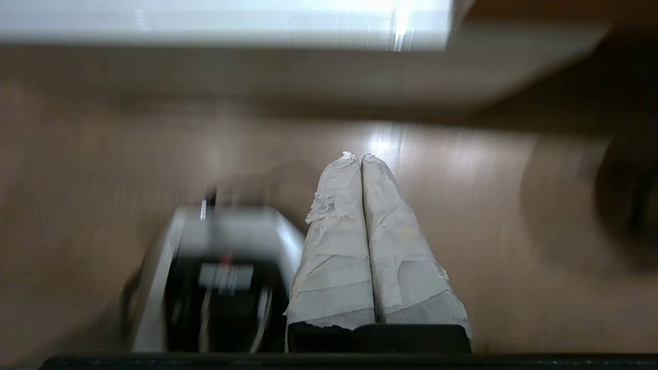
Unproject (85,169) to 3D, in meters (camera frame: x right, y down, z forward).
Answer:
(-0.822, -0.054, 1.103)

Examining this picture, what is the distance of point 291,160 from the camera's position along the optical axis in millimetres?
1018

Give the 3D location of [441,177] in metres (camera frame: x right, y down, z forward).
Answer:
(0.321, -0.026, 0.961)

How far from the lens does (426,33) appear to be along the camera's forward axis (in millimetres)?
370

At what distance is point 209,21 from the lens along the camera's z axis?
0.392m

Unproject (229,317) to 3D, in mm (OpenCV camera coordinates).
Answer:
(-249, 323, 808)

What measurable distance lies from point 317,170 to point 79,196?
2.688 ft

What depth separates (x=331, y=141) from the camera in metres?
1.002

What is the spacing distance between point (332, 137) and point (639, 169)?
854 mm

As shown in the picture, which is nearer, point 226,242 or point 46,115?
point 226,242

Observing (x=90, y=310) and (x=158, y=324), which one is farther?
(x=90, y=310)

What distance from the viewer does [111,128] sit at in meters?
1.090

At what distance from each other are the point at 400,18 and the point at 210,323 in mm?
784

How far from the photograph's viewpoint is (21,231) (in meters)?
1.142

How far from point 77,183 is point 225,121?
0.562m

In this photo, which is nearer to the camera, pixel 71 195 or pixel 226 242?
pixel 226 242

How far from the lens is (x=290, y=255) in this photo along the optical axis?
772 mm

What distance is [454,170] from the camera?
95.5 cm

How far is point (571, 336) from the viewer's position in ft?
3.037

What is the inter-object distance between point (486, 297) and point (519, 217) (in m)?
0.250

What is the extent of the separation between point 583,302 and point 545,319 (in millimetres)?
114
